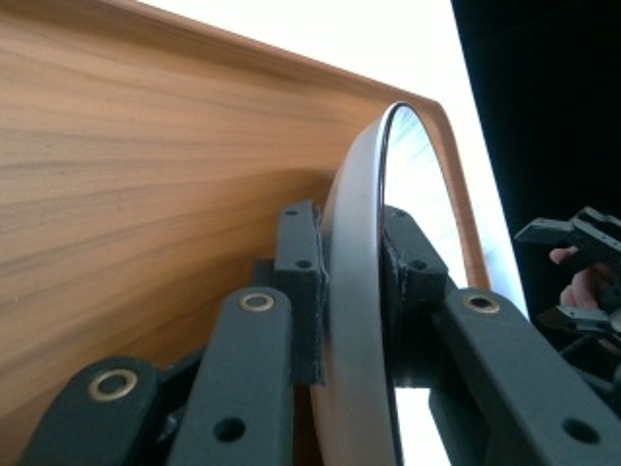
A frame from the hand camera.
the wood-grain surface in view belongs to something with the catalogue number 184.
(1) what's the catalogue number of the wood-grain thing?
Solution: its catalogue number is 184.
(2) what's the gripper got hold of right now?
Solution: a pale, shiny plate-like dish
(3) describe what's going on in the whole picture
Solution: a dark two-jawed gripper is holding a pale, shiny dish upright by its rim, over a tray with an orange-brown wood grain. the tray sits on a bright white surface, and the background at the upper right is black. off to the right there's part of a hand next to another dark gripper.
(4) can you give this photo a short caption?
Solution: a dark gripper pinches a pale, rounded dish on its edge above a wood-grain tray.
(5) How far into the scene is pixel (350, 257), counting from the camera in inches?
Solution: 3.5
